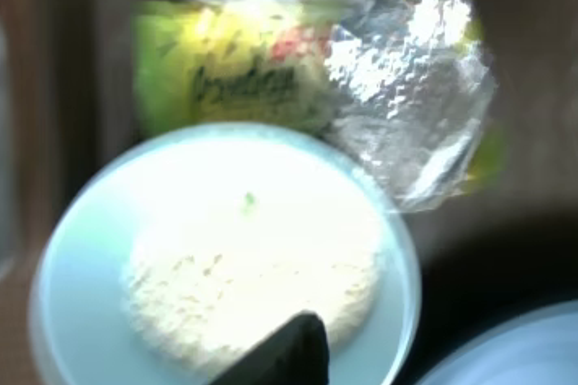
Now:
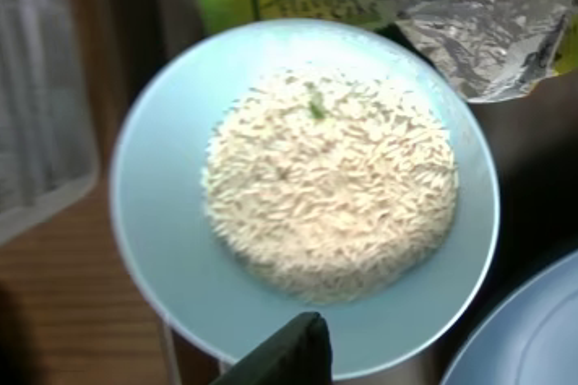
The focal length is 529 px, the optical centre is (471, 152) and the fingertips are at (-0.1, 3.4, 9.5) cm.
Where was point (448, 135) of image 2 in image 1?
[374, 224]
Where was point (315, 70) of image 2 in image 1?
[250, 168]
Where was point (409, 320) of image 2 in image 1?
out of view
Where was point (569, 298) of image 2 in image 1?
[480, 379]
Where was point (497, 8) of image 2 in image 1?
[422, 113]
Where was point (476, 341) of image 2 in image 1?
out of view
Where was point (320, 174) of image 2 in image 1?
[247, 264]
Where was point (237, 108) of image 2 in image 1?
[171, 205]
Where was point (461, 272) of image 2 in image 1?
[381, 351]
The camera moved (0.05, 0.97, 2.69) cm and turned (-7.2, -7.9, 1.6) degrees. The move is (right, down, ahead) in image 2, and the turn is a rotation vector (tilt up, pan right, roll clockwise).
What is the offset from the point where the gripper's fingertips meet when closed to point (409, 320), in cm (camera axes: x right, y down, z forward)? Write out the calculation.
In image 1: out of view, so can't triangulate
Estimated depth ≈ 18.5 cm
Right of the camera = (x - centre x) × depth / focal length = (409 - 471) × 18.5 / 529 = -2.2 cm
Down from the camera = (y - centre y) × depth / focal length = (320 - 152) × 18.5 / 529 = 5.9 cm
From the fingertips = (right, down, depth) - fingertips = (-2.2, 5.9, 18.5) - (-0.1, 3.4, 9.5) = (-2.1, 2.5, 9.0) cm
If I closed now, would that point be between the fingertips? no
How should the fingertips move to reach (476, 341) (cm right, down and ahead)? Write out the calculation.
In image 1: out of view, so can't triangulate
Estimated depth ≈ 18.4 cm
Right of the camera = (x - centre x) × depth / focal length = (476 - 471) × 18.4 / 529 = 0.2 cm
Down from the camera = (y - centre y) × depth / focal length = (341 - 152) × 18.4 / 529 = 6.6 cm
From the fingertips = (right, down, depth) - fingertips = (0.2, 6.6, 18.4) - (-0.1, 3.4, 9.5) = (0.3, 3.2, 8.9) cm
If I closed now, would that point be between the fingertips? no
